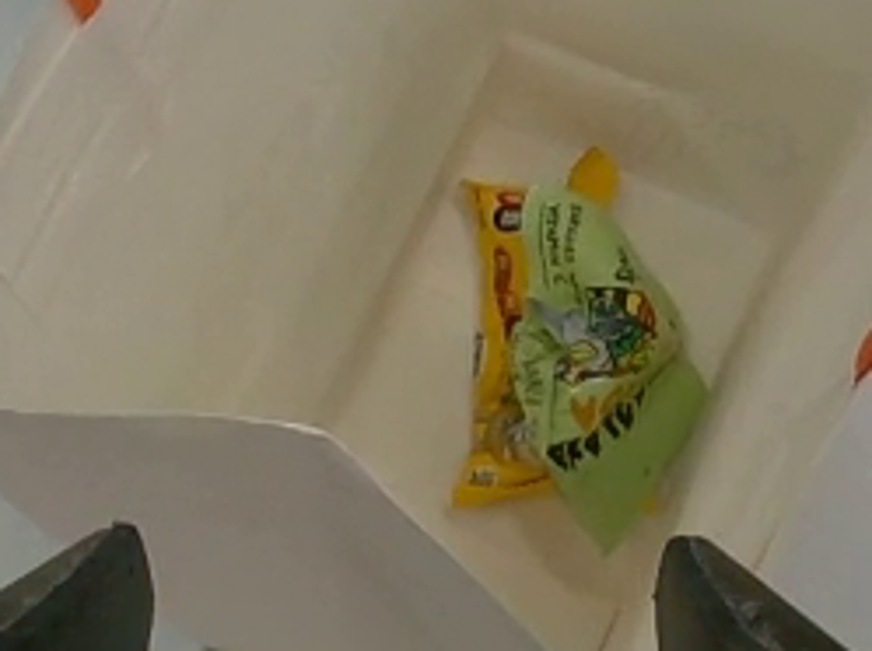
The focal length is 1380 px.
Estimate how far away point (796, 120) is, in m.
0.400
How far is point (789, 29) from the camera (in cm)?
36.0
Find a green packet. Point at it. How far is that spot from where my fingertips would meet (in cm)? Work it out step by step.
Where the fingertips would meet: pixel (402, 568), depth ≈ 14.9 cm
Green packet: pixel (607, 372), depth ≈ 39.8 cm
Forward = object depth - fingertip depth = 39.8 - 14.9 = 24.9 cm
Right of the fingertips ≈ 4.9 cm
Down from the fingertips ≈ -2.9 cm
Total distance = √(forward² + right² + down²) = √(24.9² + 4.9² + (-2.9)²) = 25.5 cm
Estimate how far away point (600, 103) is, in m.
0.441
